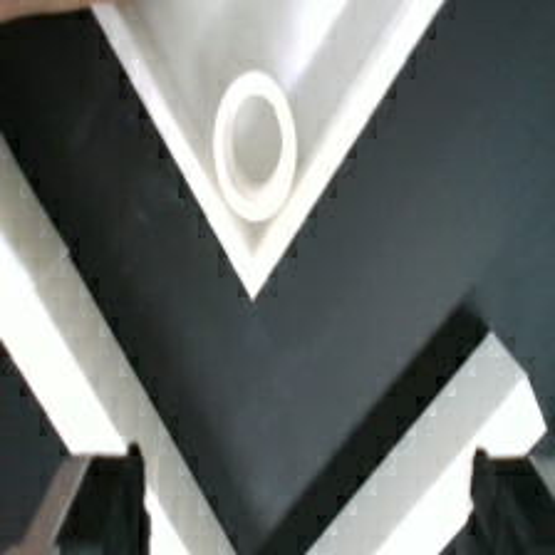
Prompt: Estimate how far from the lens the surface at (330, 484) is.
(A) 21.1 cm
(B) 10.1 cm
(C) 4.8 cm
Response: A

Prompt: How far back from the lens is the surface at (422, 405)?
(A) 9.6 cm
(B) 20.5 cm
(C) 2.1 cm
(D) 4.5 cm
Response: B

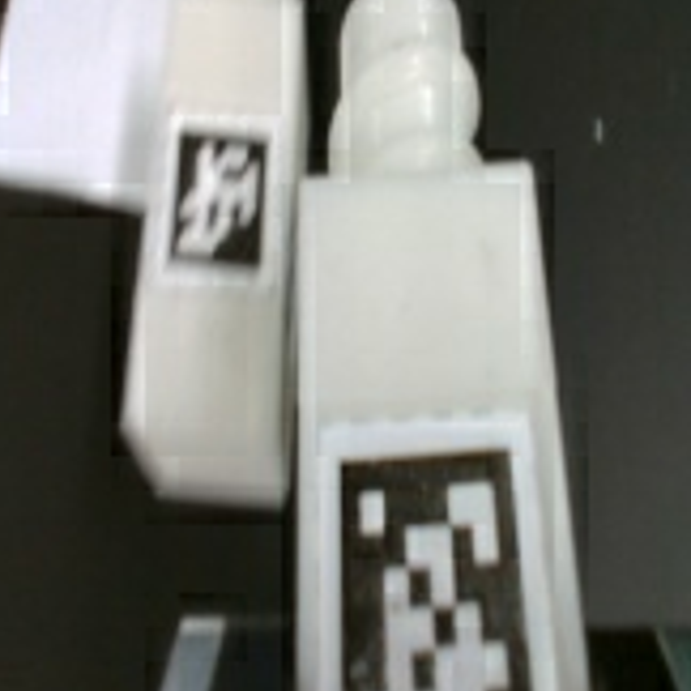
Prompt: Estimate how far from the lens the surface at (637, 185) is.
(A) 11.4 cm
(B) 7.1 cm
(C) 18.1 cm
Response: C

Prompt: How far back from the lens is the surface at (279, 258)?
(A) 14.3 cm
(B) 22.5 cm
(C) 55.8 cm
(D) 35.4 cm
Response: A

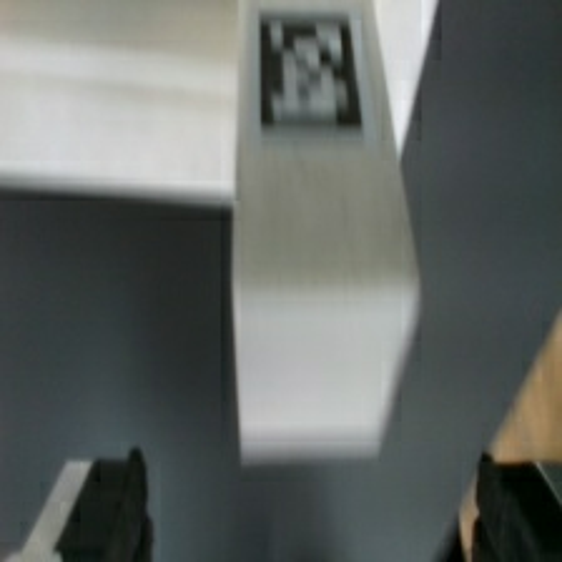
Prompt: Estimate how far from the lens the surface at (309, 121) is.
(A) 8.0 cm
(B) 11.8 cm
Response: A

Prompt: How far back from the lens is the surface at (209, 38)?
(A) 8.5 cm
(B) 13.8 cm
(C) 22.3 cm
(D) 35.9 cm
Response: B

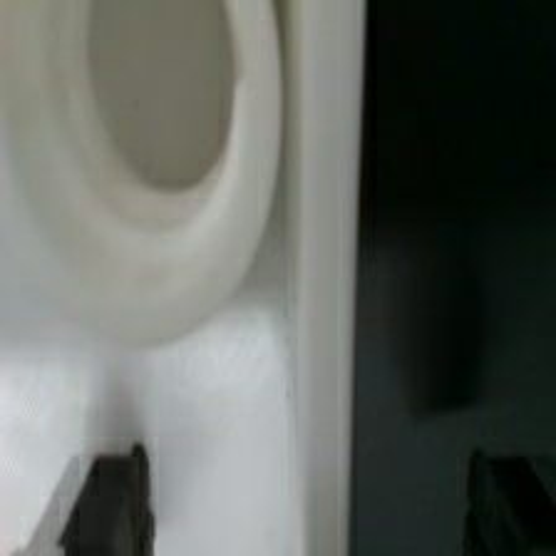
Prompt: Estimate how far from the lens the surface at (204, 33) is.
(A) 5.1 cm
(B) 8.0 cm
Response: B

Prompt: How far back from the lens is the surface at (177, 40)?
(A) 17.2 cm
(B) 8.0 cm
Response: B

